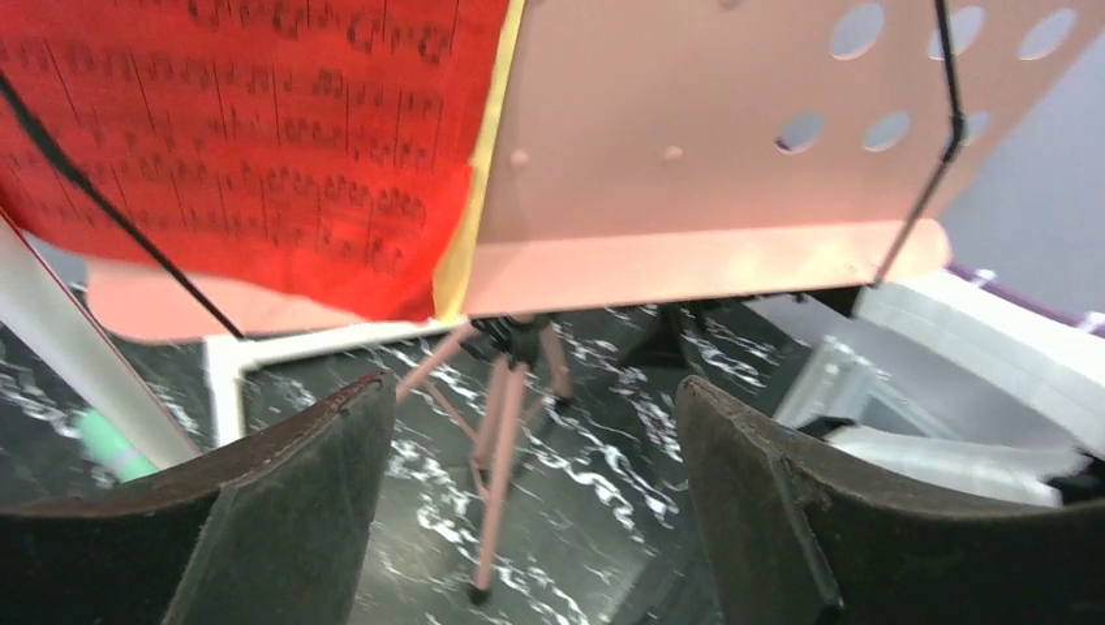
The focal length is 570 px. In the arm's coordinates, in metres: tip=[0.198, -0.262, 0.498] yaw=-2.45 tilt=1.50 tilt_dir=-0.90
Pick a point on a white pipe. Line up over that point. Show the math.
White pipe: at (43, 315)
Going straight down, the gripper lands at: (432, 624)
Error right in the image ≈ -0.189 m
Error up in the image ≈ 0.063 m
Image right, in the arm's axes = (cos(yaw), sin(yaw)) = (cos(-2.45), sin(-2.45)) = (-0.770, -0.638)
Image up, in the arm's axes = (-sin(yaw), cos(yaw)) = (0.638, -0.770)
Move = error right × image right + error up × image up = -0.189 × (-0.770, -0.638) + 0.063 × (0.638, -0.770) = (0.186, 0.072) m
New position = tip + move = (0.198, -0.262) + (0.186, 0.072) = (0.384, -0.190) m
Distance to move = √(0.186² + 0.072²) = 0.199 m
Lined up to begin with (within 0.02 m)? 0.199 ≥ 0.02, so no
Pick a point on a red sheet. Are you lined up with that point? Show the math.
Red sheet: at (266, 120)
Going straight down, the gripper lands at: (432, 624)
Error right in the image ≈ -0.089 m
Error up in the image ≈ 0.085 m
Image right, in the arm's axes = (cos(yaw), sin(yaw)) = (cos(-2.45), sin(-2.45)) = (-0.770, -0.638)
Image up, in the arm's axes = (-sin(yaw), cos(yaw)) = (0.638, -0.770)
Move = error right × image right + error up × image up = -0.089 × (-0.770, -0.638) + 0.085 × (0.638, -0.770) = (0.123, -0.009) m
New position = tip + move = (0.198, -0.262) + (0.123, -0.009) = (0.321, -0.271) m
Distance to move = √(0.123² + (-0.009)²) = 0.123 m
Lined up (within 0.02 m)? 0.123 ≥ 0.02, so no
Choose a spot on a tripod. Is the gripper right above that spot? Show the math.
Tripod: at (523, 337)
Going straight down, the gripper lands at: (432, 624)
Error right in the image ≈ 0.029 m
Error up in the image ≈ 0.132 m
Image right, in the arm's axes = (cos(yaw), sin(yaw)) = (cos(-2.45), sin(-2.45)) = (-0.770, -0.638)
Image up, in the arm's axes = (-sin(yaw), cos(yaw)) = (0.638, -0.770)
Move = error right × image right + error up × image up = 0.029 × (-0.770, -0.638) + 0.132 × (0.638, -0.770) = (0.062, -0.120) m
New position = tip + move = (0.198, -0.262) + (0.062, -0.120) = (0.260, -0.382) m
Distance to move = √(0.062² + (-0.120)²) = 0.135 m
Lined up (within 0.02 m)? 0.135 ≥ 0.02, so no
